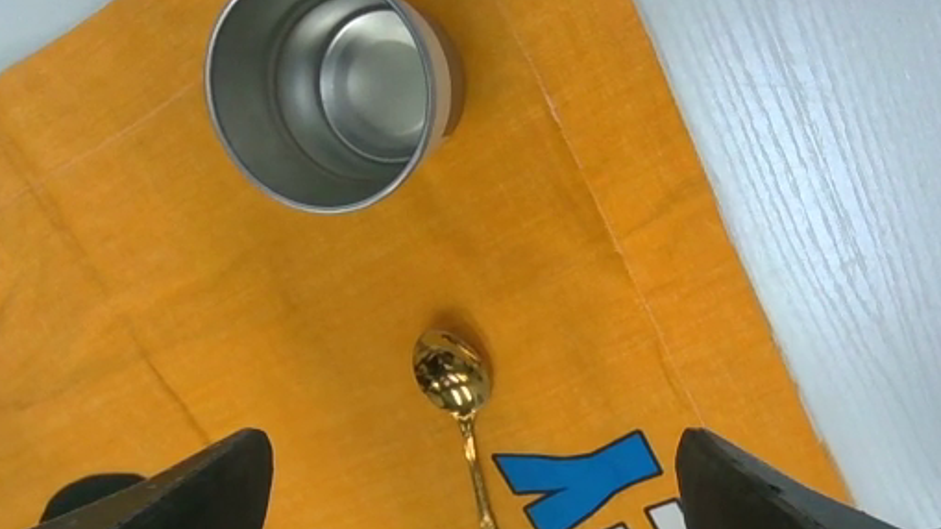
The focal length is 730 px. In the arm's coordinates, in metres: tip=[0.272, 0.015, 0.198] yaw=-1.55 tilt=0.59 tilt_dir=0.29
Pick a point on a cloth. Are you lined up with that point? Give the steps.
Cloth: at (113, 306)
Going straight down, the gripper lands at: (549, 262)
Gap right in the image: about -0.218 m
Gap up in the image: about -0.030 m
Image right, in the arm's axes = (cos(yaw), sin(yaw)) = (cos(-1.55), sin(-1.55)) = (0.021, -1.000)
Image up, in the arm's axes = (-sin(yaw), cos(yaw)) = (1.000, 0.021)
Move = gap right * image right + gap up * image up = -0.218 * (0.021, -1.000) + (-0.030) * (1.000, 0.021) = (-0.035, 0.217) m
New position = tip + move = (0.272, 0.015) + (-0.035, 0.217) = (0.237, 0.232) m
Length of the move = sqrt((-0.035)^2 + 0.217^2) = 0.220 m
Lined up (within 0.02 m)? 0.220 >= 0.02, so no
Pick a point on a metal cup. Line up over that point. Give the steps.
Metal cup: at (331, 76)
Going straight down, the gripper lands at: (549, 262)
Gap right in the image: about -0.092 m
Gap up in the image: about 0.077 m
Image right, in the arm's axes = (cos(yaw), sin(yaw)) = (cos(-1.55), sin(-1.55)) = (0.021, -1.000)
Image up, in the arm's axes = (-sin(yaw), cos(yaw)) = (1.000, 0.021)
Move = gap right * image right + gap up * image up = -0.092 * (0.021, -1.000) + 0.077 * (1.000, 0.021) = (0.075, 0.094) m
New position = tip + move = (0.272, 0.015) + (0.075, 0.094) = (0.347, 0.109) m
Length of the move = sqrt(0.075^2 + 0.094^2) = 0.120 m
Lined up before the move (within 0.02 m)? 0.120 >= 0.02, so no
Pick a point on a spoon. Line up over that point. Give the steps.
Spoon: at (450, 372)
Going straight down, the gripper lands at: (549, 262)
Gap right in the image: about -0.041 m
Gap up in the image: about -0.048 m
Image right, in the arm's axes = (cos(yaw), sin(yaw)) = (cos(-1.55), sin(-1.55)) = (0.021, -1.000)
Image up, in the arm's axes = (-sin(yaw), cos(yaw)) = (1.000, 0.021)
Move = gap right * image right + gap up * image up = -0.041 * (0.021, -1.000) + (-0.048) * (1.000, 0.021) = (-0.049, 0.040) m
New position = tip + move = (0.272, 0.015) + (-0.049, 0.040) = (0.223, 0.055) m
Length of the move = sqrt((-0.049)^2 + 0.040^2) = 0.063 m
Lined up before the move (within 0.02 m)? 0.063 >= 0.02, so no
